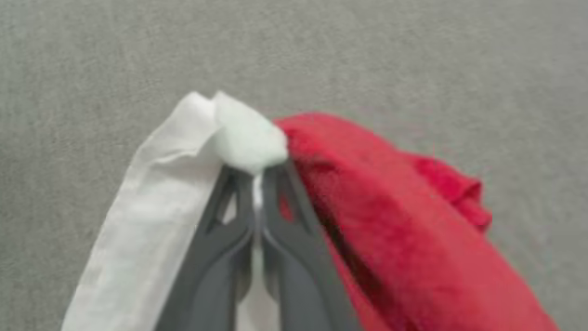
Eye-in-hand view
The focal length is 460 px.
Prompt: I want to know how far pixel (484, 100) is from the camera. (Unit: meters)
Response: 0.255m.

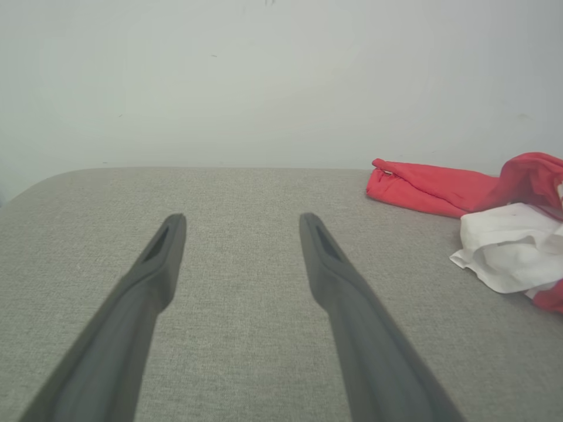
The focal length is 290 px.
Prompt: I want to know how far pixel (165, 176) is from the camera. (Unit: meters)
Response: 0.438m.

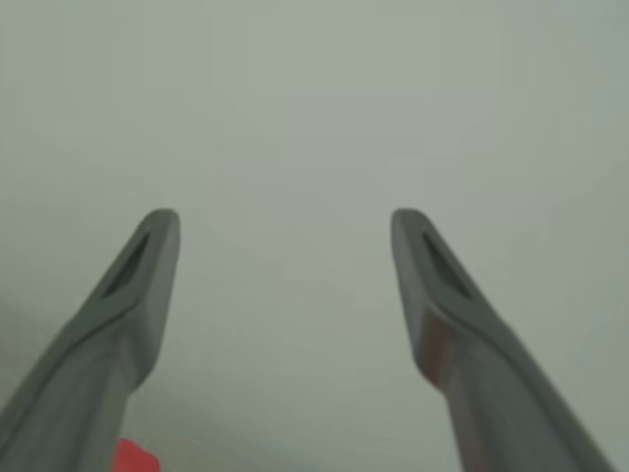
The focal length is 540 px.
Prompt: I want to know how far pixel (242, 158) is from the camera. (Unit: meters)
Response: 0.500m.

